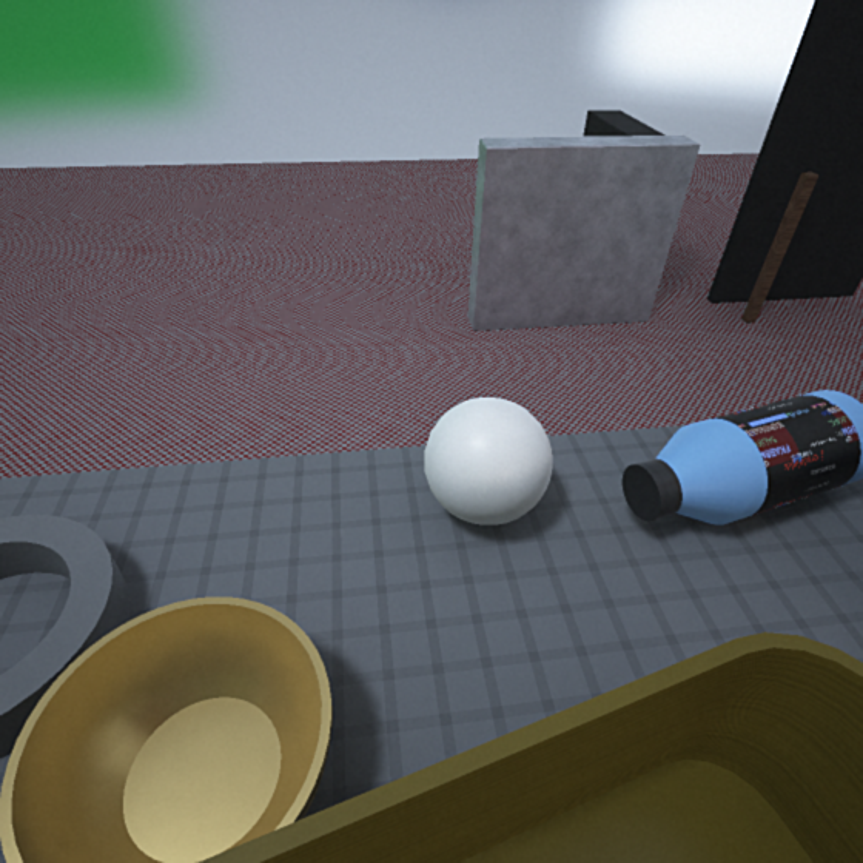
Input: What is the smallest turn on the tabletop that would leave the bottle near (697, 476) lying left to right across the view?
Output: 21 deg
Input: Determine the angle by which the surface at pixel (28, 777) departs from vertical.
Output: 8 deg
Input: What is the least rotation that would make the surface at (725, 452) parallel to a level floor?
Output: 33 deg
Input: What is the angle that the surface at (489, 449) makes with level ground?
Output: 37 deg
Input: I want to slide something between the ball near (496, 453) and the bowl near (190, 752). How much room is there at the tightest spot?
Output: 9.6 cm
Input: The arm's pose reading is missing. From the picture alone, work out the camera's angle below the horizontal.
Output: 40 deg
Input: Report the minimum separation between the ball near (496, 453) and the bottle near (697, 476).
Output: 3.9 cm
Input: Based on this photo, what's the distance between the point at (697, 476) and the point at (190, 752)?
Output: 25.2 cm
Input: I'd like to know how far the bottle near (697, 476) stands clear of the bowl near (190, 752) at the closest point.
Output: 17.4 cm
